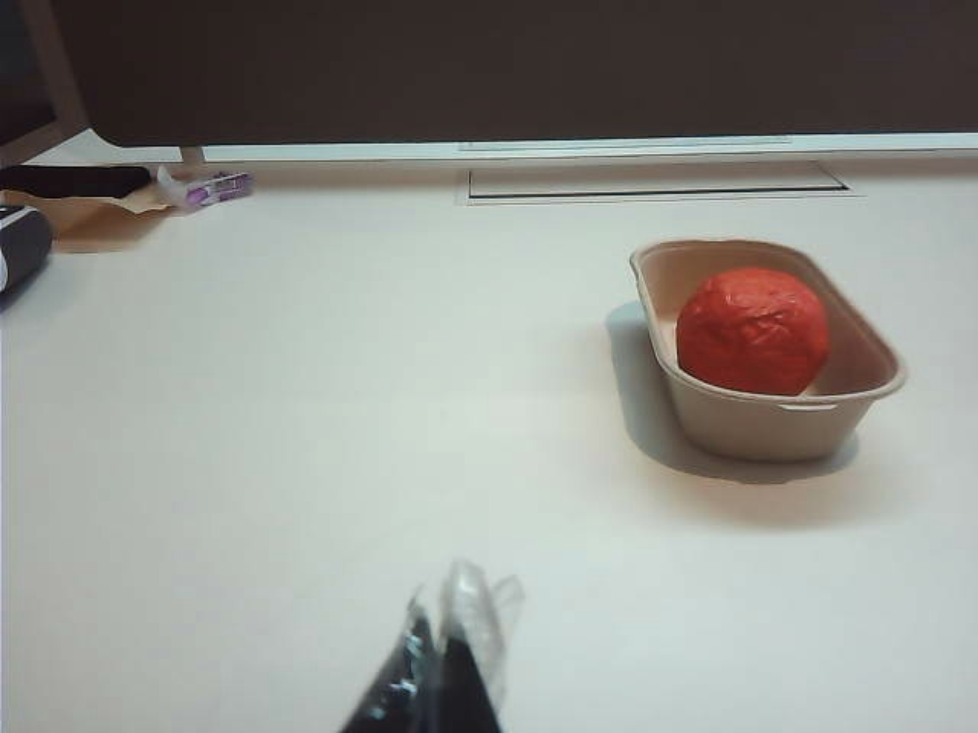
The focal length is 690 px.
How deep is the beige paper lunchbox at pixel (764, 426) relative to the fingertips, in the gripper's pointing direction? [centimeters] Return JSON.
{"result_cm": 20}
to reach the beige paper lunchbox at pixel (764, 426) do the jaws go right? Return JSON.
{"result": true}
